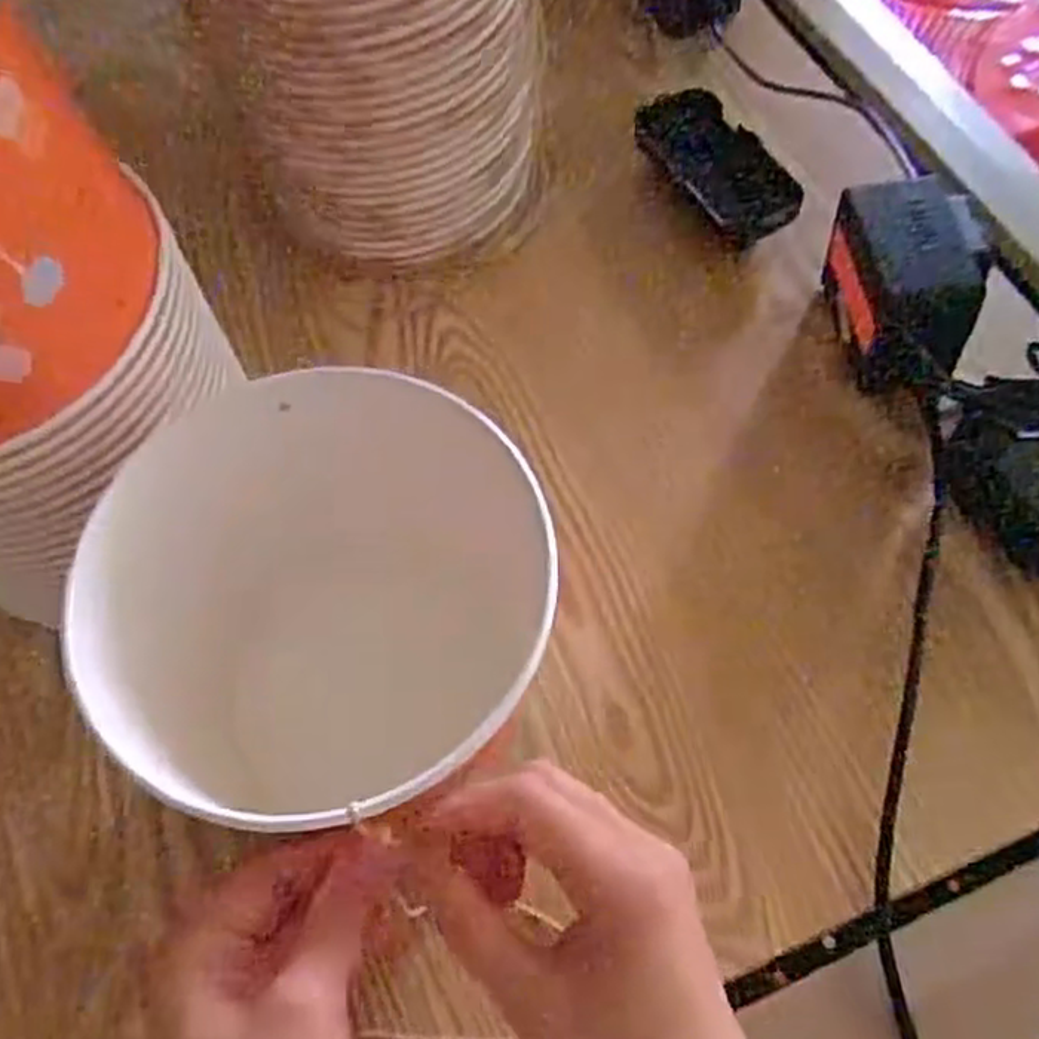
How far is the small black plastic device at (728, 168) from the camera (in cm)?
59.4
